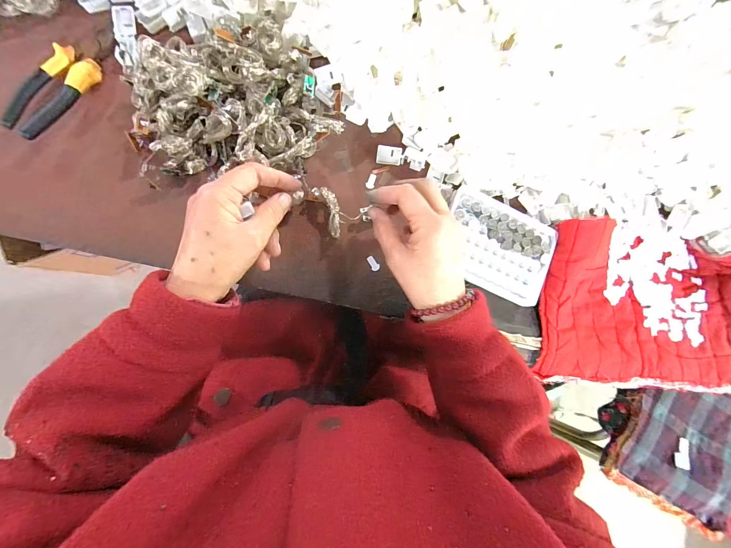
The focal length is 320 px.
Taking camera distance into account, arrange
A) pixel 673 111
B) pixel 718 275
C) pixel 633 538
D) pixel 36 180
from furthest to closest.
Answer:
pixel 633 538, pixel 718 275, pixel 673 111, pixel 36 180

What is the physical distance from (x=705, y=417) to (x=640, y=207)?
606mm

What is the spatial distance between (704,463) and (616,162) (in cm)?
69.6

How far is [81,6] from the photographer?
324 millimetres

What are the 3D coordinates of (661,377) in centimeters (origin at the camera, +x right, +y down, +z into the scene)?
(36.9, 12.8, 39.5)

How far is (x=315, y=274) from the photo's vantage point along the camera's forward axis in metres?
0.35

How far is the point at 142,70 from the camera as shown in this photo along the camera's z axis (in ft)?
1.01

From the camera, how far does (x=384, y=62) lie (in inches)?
13.46

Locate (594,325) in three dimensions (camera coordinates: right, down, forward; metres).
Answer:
(0.277, 0.063, 0.383)

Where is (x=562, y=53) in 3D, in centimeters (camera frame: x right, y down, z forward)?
(20.7, -23.1, 33.2)

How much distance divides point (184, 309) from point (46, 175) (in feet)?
0.81

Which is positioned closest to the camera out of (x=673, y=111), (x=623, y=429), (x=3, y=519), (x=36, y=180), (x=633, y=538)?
(x=3, y=519)

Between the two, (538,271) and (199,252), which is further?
(538,271)

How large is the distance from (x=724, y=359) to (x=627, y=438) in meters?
0.33

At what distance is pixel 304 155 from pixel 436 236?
0.19m

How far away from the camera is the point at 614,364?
0.38 metres

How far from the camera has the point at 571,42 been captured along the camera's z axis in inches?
13.10

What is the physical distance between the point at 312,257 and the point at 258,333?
15.9 cm

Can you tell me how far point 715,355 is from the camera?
15.78 inches

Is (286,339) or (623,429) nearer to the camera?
(286,339)

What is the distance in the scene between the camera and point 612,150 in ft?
1.25

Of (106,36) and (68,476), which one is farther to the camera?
(106,36)

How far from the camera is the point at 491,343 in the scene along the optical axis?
0.885 ft
